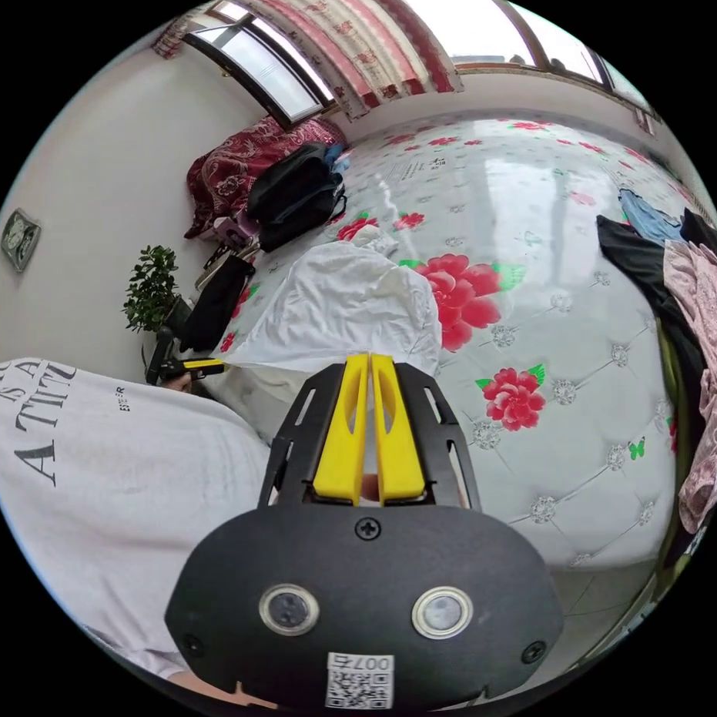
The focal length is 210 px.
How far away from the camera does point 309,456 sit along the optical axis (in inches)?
2.64

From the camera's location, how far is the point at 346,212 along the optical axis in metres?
0.672

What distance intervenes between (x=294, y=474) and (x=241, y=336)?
0.678m

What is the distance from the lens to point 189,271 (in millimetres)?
1141

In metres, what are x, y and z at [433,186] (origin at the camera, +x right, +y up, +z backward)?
(0.230, 0.525, -0.515)

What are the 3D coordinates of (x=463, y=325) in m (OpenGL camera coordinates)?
(0.161, 0.051, -0.307)

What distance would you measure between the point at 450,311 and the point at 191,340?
87.9cm

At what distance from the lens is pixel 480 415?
0.803 feet

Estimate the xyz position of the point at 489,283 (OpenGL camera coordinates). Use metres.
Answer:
(0.220, 0.127, -0.312)

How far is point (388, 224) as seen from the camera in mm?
518

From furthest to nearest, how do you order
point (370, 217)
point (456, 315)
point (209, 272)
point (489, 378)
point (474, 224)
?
point (209, 272), point (370, 217), point (474, 224), point (456, 315), point (489, 378)

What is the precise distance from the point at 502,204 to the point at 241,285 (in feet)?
2.967

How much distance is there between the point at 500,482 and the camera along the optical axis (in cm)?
19.7

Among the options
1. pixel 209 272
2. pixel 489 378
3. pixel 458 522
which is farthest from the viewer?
pixel 209 272

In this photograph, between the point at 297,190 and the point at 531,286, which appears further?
the point at 297,190

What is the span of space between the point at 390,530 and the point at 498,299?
35.8 centimetres

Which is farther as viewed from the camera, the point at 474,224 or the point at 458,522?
the point at 474,224

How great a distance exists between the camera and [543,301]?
25.4cm

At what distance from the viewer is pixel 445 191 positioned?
480 millimetres

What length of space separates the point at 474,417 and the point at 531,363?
0.109m

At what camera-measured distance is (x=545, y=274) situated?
26.4 cm

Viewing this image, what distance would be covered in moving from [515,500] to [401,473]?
0.243m

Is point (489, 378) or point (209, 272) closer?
point (489, 378)
